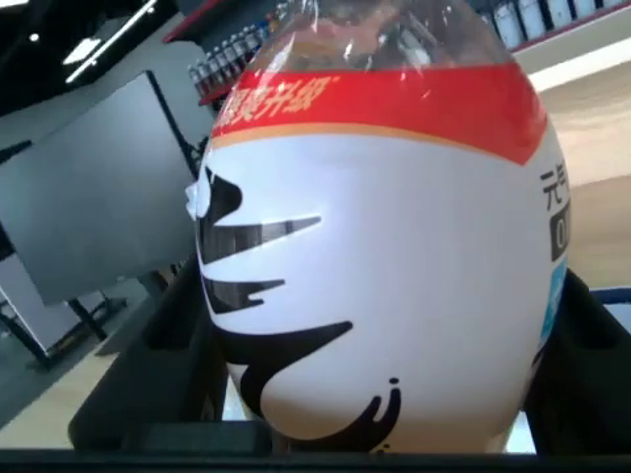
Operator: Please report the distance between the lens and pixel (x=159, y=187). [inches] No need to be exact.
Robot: 28 in
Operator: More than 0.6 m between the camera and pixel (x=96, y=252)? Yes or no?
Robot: yes
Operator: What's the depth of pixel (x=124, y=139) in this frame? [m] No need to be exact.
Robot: 0.71 m
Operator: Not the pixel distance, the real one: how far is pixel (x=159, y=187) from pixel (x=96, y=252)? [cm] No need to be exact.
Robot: 25 cm
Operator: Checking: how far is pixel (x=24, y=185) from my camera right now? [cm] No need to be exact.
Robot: 85 cm
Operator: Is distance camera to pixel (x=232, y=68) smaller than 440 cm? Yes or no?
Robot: yes
